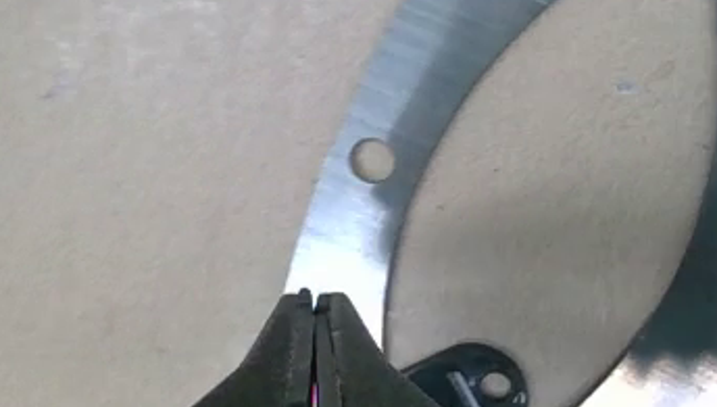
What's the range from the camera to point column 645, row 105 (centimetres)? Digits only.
17.0
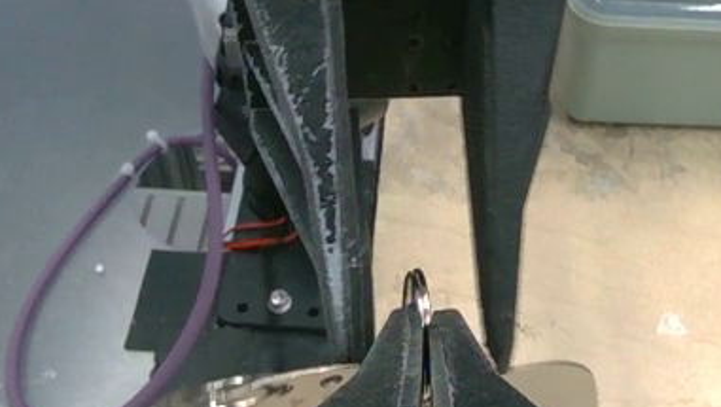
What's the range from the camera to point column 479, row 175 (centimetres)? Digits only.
15.6
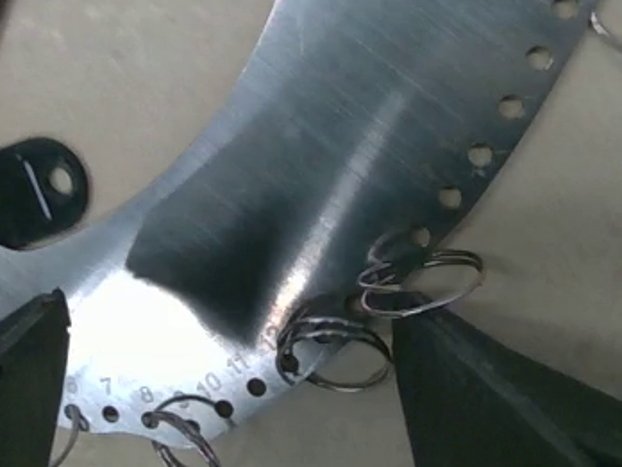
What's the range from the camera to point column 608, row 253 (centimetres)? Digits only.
14.5
